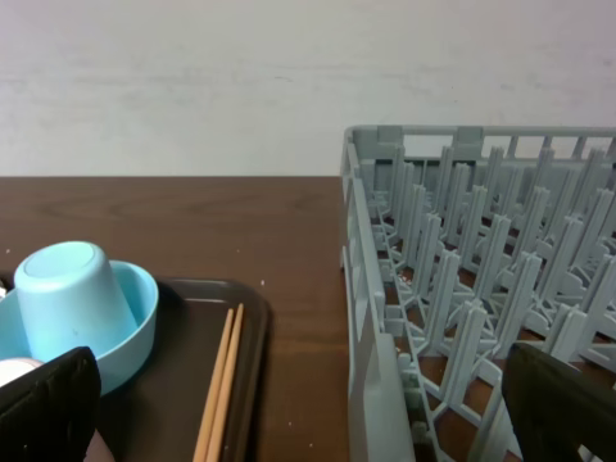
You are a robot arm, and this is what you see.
Does the right half of the photo contain less or more of the light-blue cup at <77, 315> than the left half? -> less
Were the light-blue cup dragged directly toward the gripper, would it drift left or right in this view? -> right
Ignoring the half of the frame that the part of the blue bowl at <0, 342> is in, which half remains to look at, right or left? -> right
In a vertically flipped version of this photo, is the blue bowl at <0, 342> on the right or left? -> left
